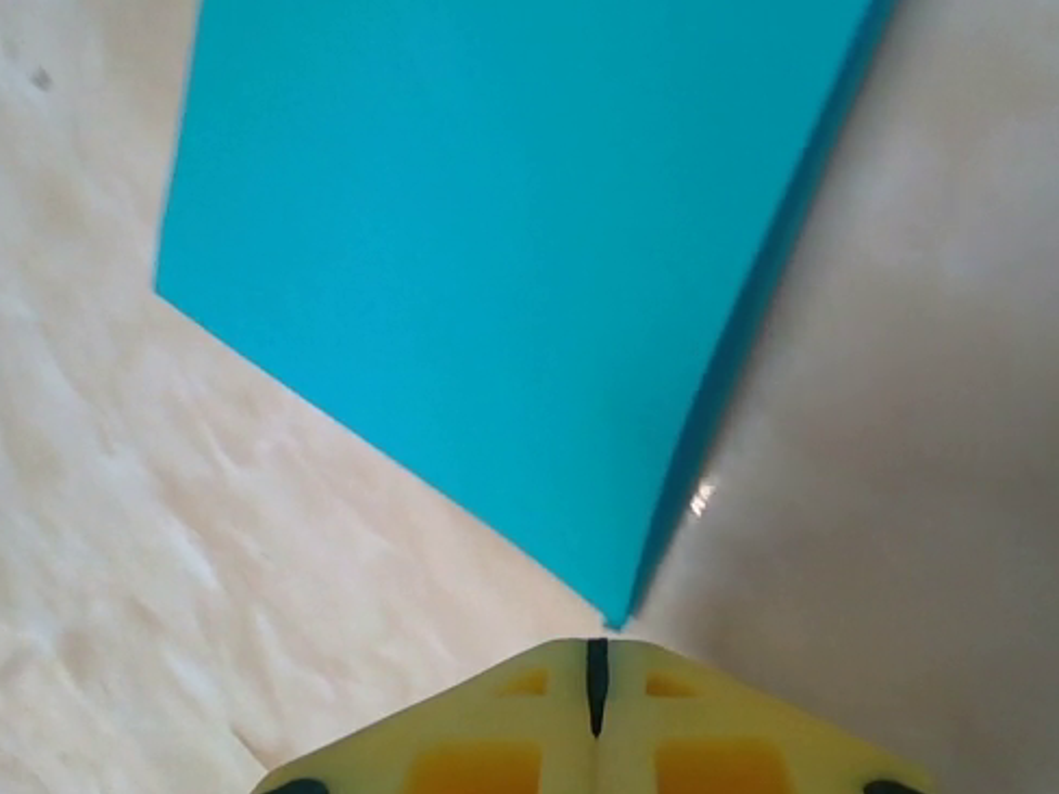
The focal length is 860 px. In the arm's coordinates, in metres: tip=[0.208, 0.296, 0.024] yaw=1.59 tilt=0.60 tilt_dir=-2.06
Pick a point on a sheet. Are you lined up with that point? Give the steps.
Sheet: pixel (530, 161)
Going straight down, the gripper lands at: (662, 630)
Gap right in the image ≈ -0.018 m
Gap up in the image ≈ 0.057 m
Image right, in the arm's axes = (cos(yaw), sin(yaw)) = (cos(1.59), sin(1.59)) = (-0.019, 1.000)
Image up, in the arm's axes = (-sin(yaw), cos(yaw)) = (-1.000, -0.019)
Move = gap right × image right + gap up × image up = -0.018 × (-0.019, 1.000) + 0.057 × (-1.000, -0.019) = (-0.057, -0.019) m
Goal = tip + move = (0.208, 0.296) + (-0.057, -0.019) = (0.151, 0.277) m
Length of the move = √((-0.057)² + (-0.019)²) = 0.060 m
Lined up (within 0.02 m)? 0.060 ≥ 0.02, so no
